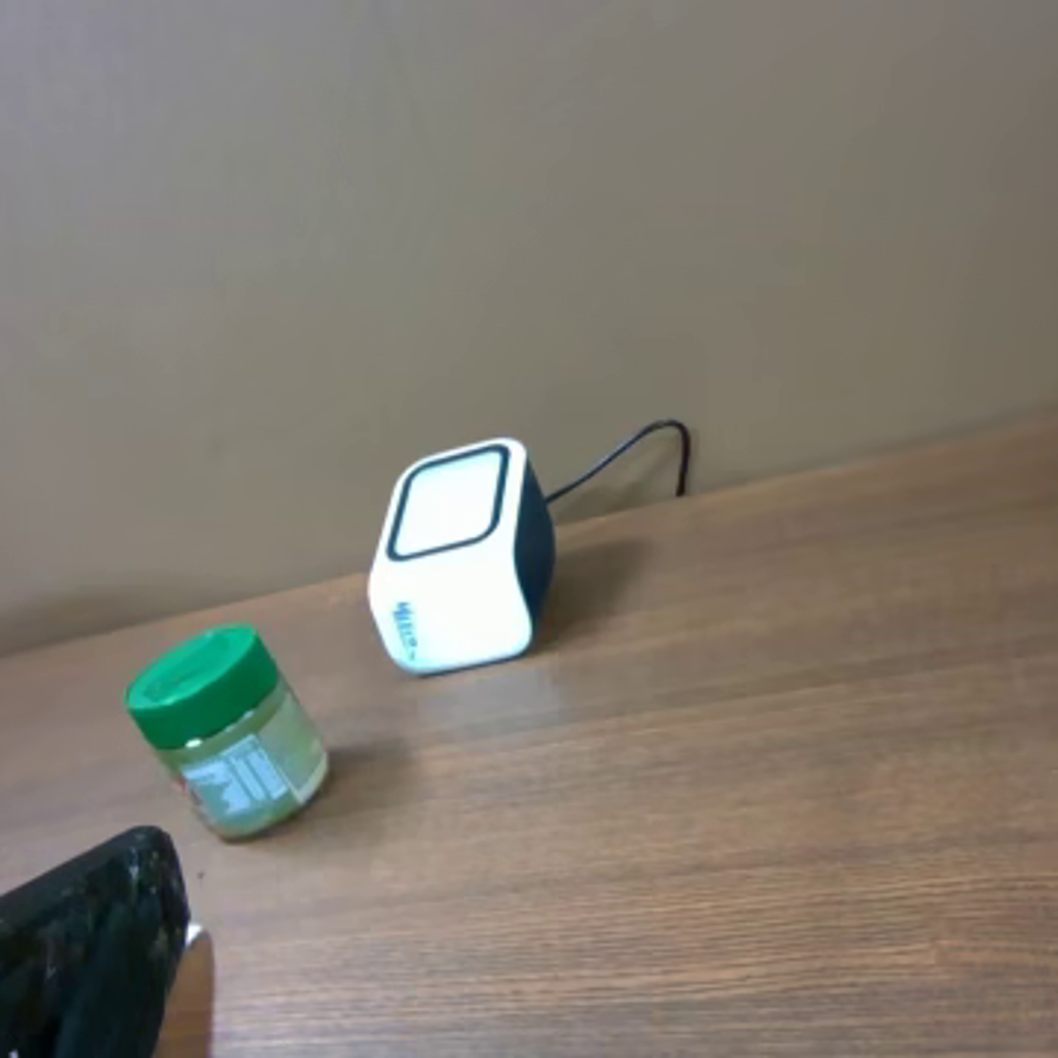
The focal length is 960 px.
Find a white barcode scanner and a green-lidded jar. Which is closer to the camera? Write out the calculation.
White barcode scanner: pixel (465, 542), depth ≈ 52.3 cm
Green-lidded jar: pixel (218, 715), depth ≈ 42.8 cm
Depths: 42.8 < 52.3
Closer: green-lidded jar
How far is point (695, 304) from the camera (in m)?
0.594
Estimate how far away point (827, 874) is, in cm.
32.6
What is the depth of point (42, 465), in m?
0.724
